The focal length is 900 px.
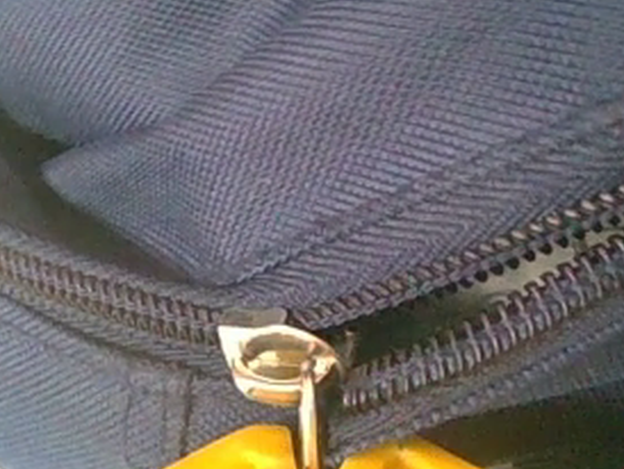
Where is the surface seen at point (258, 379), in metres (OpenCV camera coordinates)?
(-0.005, 0.014, 0.088)

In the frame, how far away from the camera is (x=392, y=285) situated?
0.082 metres

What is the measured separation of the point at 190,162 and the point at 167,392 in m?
0.026

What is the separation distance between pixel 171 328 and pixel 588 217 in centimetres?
4.3

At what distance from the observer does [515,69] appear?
7.4 centimetres

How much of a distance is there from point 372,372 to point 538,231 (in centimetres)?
2.1

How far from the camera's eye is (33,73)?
0.325ft

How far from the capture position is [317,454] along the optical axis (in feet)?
0.275

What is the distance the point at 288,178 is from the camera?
0.278 feet

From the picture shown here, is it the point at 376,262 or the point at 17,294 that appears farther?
the point at 17,294

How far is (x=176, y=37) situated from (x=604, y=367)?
0.171 ft

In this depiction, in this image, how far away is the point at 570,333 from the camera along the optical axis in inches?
3.14

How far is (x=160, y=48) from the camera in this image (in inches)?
3.56

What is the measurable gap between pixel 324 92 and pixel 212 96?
13 millimetres

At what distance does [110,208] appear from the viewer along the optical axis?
98 mm

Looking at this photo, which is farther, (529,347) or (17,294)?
(17,294)

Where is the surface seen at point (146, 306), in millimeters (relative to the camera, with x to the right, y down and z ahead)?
(-17, 7, 94)

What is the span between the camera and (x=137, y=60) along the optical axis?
3.62 inches

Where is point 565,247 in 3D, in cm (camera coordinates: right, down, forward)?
(2.2, 0.1, 7.8)
